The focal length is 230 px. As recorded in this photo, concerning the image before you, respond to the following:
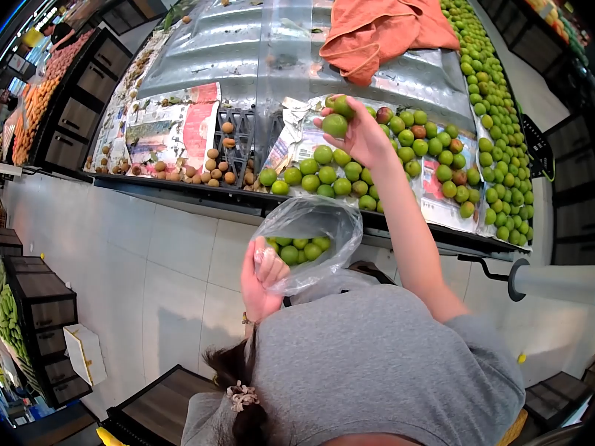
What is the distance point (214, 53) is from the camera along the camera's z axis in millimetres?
457

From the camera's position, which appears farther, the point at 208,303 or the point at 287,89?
the point at 208,303

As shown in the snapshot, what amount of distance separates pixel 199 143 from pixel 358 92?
1.338 ft

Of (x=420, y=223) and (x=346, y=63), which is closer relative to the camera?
(x=420, y=223)

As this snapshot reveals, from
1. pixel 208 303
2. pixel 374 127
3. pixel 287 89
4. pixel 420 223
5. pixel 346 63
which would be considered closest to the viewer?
pixel 374 127

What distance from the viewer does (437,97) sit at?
412 mm

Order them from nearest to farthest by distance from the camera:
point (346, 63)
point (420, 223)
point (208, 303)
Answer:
1. point (420, 223)
2. point (346, 63)
3. point (208, 303)

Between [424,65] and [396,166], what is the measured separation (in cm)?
33.9

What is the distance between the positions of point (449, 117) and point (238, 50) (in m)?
0.56

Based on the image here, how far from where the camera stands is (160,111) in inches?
20.74

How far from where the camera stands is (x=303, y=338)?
217mm

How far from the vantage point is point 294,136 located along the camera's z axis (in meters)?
0.48

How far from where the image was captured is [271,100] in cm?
49.1

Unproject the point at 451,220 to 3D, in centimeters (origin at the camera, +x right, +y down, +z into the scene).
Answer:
(34.2, -0.5, 42.7)

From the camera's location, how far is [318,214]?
18.49 inches

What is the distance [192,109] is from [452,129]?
0.66 meters

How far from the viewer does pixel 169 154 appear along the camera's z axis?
0.54 metres

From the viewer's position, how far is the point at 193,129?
1.702 ft

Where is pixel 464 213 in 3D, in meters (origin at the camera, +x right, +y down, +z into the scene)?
(0.373, -0.021, 0.412)

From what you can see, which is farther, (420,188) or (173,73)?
(173,73)

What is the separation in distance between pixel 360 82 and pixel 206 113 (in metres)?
0.38

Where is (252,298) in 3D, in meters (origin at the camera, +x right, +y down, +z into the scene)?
(-0.064, 0.107, 0.311)

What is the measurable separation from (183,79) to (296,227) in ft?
1.74
